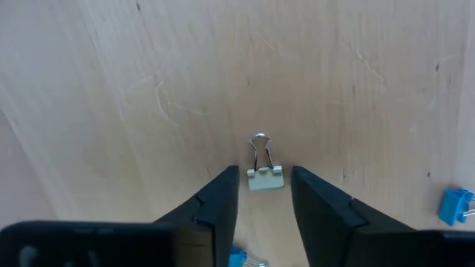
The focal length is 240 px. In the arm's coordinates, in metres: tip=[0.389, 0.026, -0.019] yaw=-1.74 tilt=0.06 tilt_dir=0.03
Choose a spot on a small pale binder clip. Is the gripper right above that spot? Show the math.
Small pale binder clip: pixel (264, 178)
Going straight down, the gripper lands at: (261, 177)
Offset right in the image ≈ 0.000 m
Offset up in the image ≈ 0.006 m
Image right, in the arm's axes = (cos(yaw), sin(yaw)) = (cos(-1.74), sin(-1.74)) = (-0.168, -0.986)
Image up, in the arm's axes = (-sin(yaw), cos(yaw)) = (0.986, -0.168)
Move = offset right · image right + offset up · image up = 0.000 · (-0.168, -0.986) + 0.006 · (0.986, -0.168) = (0.006, -0.001) m
New position = tip + move = (0.389, 0.026) + (0.006, -0.001) = (0.395, 0.025) m
Distance to move = √(0.006² + (-0.001)²) = 0.006 m
Lined up (within 0.02 m)? 0.006 < 0.02, so yes
